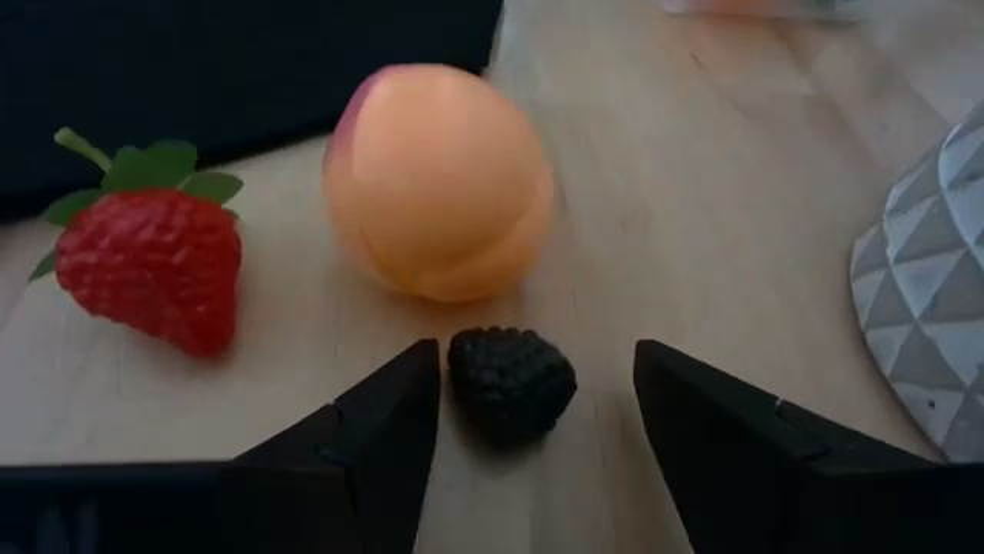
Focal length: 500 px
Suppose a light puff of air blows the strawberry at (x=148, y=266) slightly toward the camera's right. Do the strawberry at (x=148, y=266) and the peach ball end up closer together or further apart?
Closer together.
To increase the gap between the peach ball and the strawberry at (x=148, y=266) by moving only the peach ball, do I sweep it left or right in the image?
Right.
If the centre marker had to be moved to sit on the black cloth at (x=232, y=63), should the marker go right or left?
Left.
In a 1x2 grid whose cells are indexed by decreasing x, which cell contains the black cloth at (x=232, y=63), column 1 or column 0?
Column 1.
